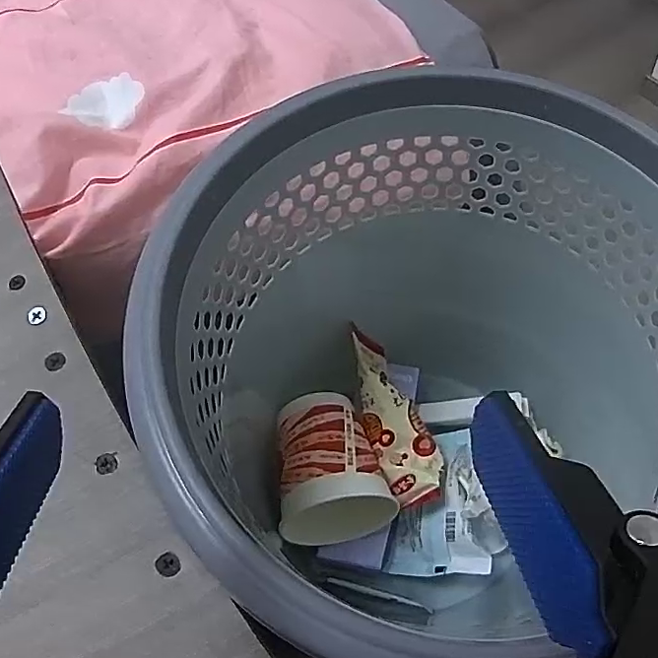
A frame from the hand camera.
### To reach the snack wrapper near (408,453) in this image, which way should the basket near (522,239) go vertically?
A) up
B) down
B)

### In the frame, is the cup near (337,497) to the right or to the left of the basket near (522,239)?
A) left
B) right
A)

### Does the cup near (337,497) measure narrower than 28 millimetres?
A) Yes
B) No
B)

### Moving the snack wrapper near (408,453) horizontally to reach the basket near (522,239): right or left?
A) left
B) right
B)

### Which direction in the image, down or up, should the cup near (337,497) be moved toward the basket near (522,239)?
A) down
B) up
B)

